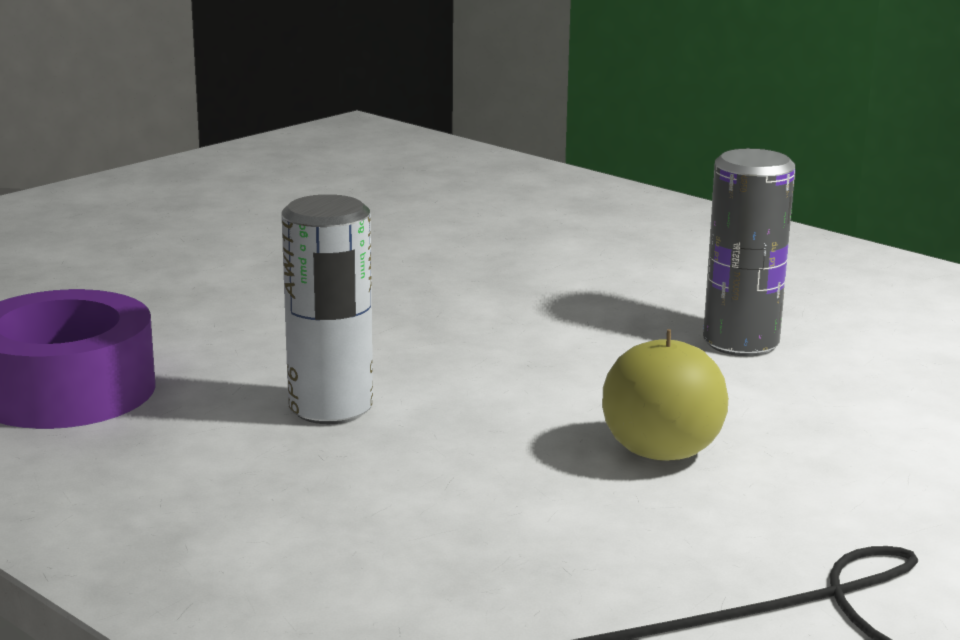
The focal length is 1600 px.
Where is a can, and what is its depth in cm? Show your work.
Location: (748, 251)
Edges: (741, 355), (756, 149)
Apparent size = √((756 − 741)² + (355 − 149)²) = 207 px
Physical size ≈ 14.0 cm
Distance from the camera = focal length × physical size ÷ apparent size = 1600 × 14.0 ÷ 207 = 108.2 cm
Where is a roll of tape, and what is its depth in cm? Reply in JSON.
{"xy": [75, 368], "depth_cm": 96.7}
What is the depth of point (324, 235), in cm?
93.8
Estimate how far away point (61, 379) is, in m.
0.967
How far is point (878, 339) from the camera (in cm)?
112.7
